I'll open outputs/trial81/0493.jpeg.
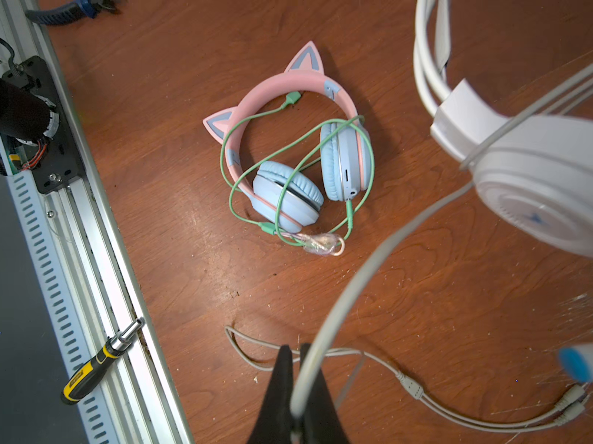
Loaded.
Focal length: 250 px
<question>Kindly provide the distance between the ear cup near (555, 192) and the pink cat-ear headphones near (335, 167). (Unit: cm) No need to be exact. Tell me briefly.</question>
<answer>~16 cm</answer>
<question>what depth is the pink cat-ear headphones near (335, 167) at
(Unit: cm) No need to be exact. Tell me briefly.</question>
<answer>26 cm or so.</answer>
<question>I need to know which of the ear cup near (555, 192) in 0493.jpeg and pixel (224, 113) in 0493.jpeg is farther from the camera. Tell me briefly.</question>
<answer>Pixel (224, 113) in 0493.jpeg, I'd say.</answer>
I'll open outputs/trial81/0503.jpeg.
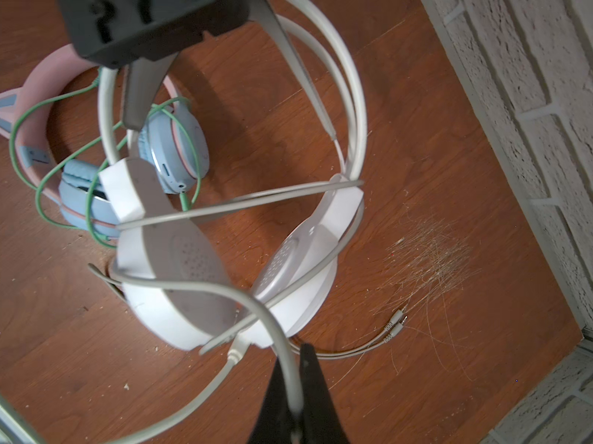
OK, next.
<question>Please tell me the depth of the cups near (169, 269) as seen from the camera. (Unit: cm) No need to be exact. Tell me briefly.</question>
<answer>Roughly 16 cm from the viewpoint.</answer>
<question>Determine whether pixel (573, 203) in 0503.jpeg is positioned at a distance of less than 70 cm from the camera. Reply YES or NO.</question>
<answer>YES</answer>
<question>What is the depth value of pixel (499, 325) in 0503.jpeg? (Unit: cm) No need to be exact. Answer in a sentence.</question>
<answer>The camera is 41 cm from pixel (499, 325) in 0503.jpeg.</answer>
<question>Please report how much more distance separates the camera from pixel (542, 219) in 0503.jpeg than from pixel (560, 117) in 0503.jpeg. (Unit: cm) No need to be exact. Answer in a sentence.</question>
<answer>The gap is 10 cm.</answer>
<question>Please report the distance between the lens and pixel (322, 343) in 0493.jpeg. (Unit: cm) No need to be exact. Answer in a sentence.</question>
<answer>It's roughly 9 cm from the lens.</answer>
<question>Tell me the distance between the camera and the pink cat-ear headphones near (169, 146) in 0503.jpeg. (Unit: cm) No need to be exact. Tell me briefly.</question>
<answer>About 23 cm from the camera.</answer>
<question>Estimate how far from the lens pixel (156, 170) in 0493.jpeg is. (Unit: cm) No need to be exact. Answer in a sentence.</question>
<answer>Its depth is about 36 cm.</answer>
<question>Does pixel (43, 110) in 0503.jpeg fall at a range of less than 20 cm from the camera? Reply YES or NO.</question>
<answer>NO</answer>
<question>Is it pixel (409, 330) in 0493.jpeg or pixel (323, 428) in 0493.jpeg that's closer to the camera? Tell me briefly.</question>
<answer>Closer: pixel (323, 428) in 0493.jpeg</answer>
